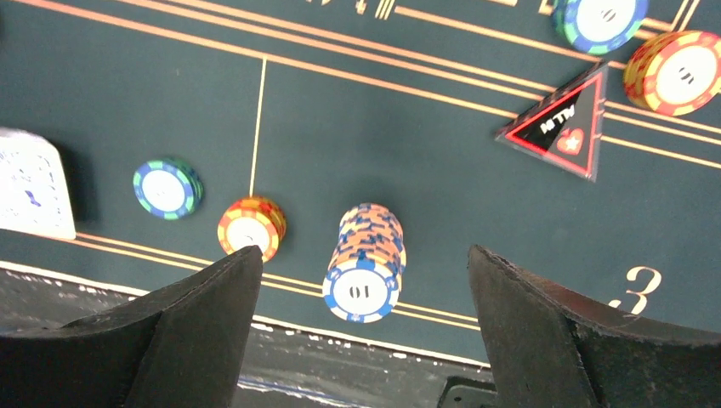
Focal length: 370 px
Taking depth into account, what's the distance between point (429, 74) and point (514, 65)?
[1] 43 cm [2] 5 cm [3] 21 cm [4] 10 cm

2

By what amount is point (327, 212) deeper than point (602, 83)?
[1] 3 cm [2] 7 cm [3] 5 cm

3

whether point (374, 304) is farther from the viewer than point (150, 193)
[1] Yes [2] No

2

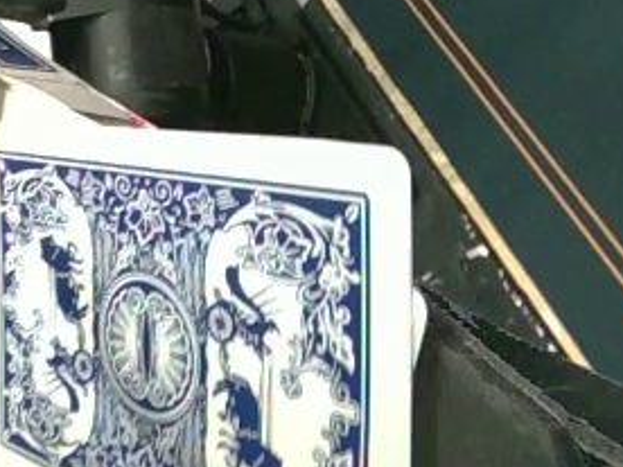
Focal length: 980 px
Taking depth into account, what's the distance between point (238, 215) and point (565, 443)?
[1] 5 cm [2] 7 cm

1

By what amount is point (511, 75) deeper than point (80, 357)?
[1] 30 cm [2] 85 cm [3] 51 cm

1

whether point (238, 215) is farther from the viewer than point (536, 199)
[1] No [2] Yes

1

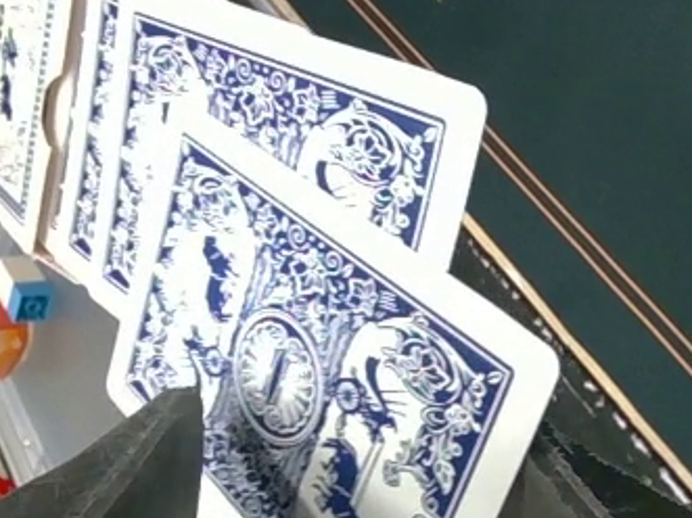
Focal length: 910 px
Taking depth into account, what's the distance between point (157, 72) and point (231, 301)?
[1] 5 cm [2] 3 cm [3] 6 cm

1

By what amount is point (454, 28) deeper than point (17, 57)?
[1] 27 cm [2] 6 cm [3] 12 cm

1

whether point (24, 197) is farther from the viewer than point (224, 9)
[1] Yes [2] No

1

